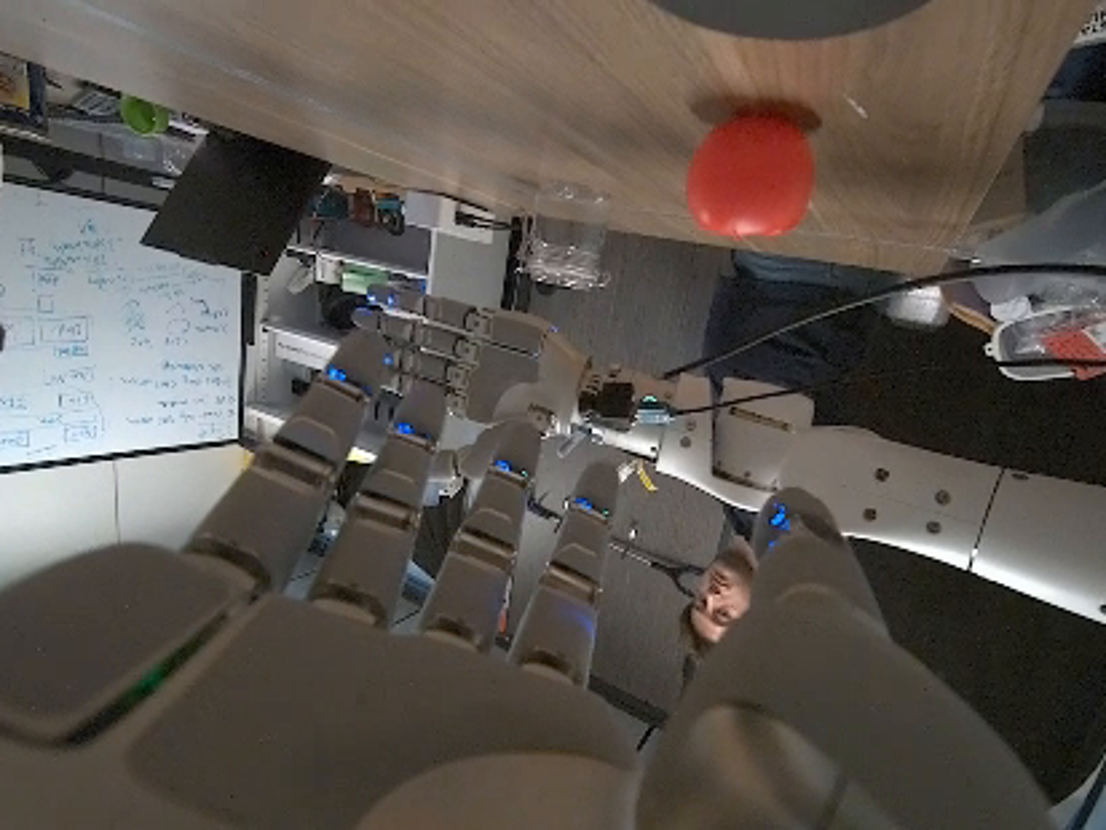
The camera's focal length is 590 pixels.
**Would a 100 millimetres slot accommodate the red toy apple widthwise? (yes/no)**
Yes

